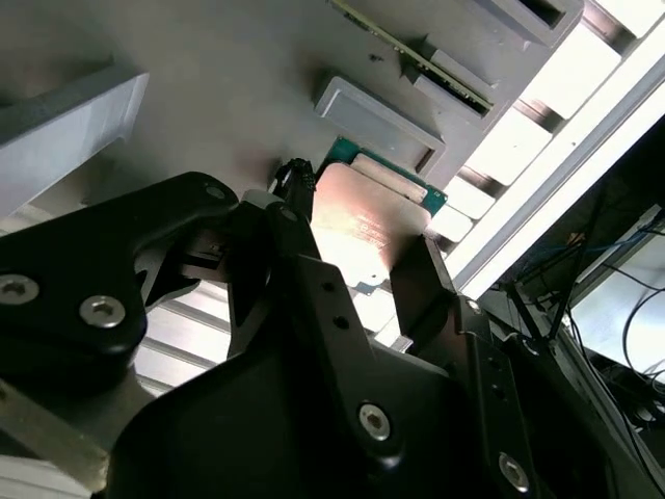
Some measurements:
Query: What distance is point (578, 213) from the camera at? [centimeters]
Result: 116.8
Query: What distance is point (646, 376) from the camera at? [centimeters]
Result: 138.8
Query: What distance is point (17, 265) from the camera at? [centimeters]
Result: 6.6
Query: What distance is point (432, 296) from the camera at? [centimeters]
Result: 13.2
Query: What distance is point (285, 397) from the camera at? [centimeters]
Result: 7.0
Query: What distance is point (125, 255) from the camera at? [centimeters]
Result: 7.9
